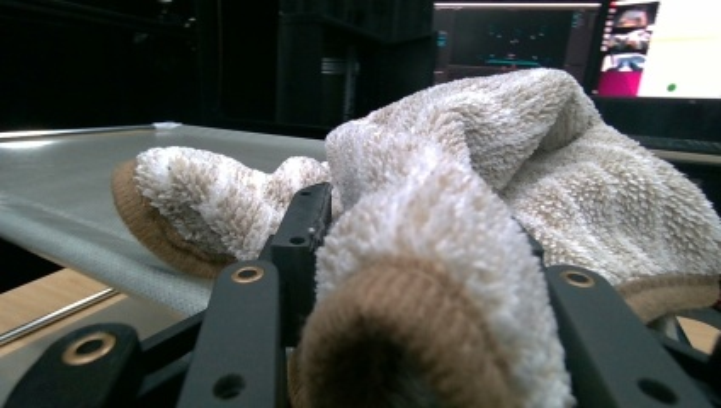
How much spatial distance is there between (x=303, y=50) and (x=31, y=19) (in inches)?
32.08

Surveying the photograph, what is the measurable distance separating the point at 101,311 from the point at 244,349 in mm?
453

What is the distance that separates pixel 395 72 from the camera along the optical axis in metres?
1.742

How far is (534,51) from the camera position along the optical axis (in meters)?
1.385

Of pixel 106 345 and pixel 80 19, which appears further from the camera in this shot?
pixel 80 19

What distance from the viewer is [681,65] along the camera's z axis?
1198 millimetres

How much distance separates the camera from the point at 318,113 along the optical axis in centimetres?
154.5

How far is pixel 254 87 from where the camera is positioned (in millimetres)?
1408

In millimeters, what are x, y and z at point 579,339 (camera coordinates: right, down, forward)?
(38, 23, 63)

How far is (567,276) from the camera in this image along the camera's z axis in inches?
3.13

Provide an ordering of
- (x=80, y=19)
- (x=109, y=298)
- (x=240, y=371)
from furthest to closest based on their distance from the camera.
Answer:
(x=80, y=19) > (x=109, y=298) > (x=240, y=371)

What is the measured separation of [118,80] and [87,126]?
0.589 ft

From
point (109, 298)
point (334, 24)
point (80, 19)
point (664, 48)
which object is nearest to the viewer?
point (109, 298)

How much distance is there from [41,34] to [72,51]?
0.268 feet

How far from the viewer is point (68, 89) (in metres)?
1.063

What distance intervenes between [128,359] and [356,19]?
2239mm

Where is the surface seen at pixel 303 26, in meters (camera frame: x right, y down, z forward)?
(-0.218, -0.689, 1.428)

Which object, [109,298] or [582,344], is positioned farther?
[109,298]

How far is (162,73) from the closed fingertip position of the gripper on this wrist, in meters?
1.463

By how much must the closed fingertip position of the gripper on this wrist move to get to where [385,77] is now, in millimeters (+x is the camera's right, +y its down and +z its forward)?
(118, -638, 1731)

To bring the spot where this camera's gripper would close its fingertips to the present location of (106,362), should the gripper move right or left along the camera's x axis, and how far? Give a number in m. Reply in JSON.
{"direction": "left", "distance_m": 0.050}

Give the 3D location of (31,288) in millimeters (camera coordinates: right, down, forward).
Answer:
(-404, 104, 451)

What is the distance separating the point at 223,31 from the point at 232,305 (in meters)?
1.533

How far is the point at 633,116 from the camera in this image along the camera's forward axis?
1.333 m

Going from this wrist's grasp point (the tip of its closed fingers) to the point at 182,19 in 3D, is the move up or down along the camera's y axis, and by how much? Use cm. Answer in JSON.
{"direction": "up", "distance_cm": 64.7}

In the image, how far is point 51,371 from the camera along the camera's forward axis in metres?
0.056

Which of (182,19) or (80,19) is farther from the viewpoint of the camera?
(182,19)
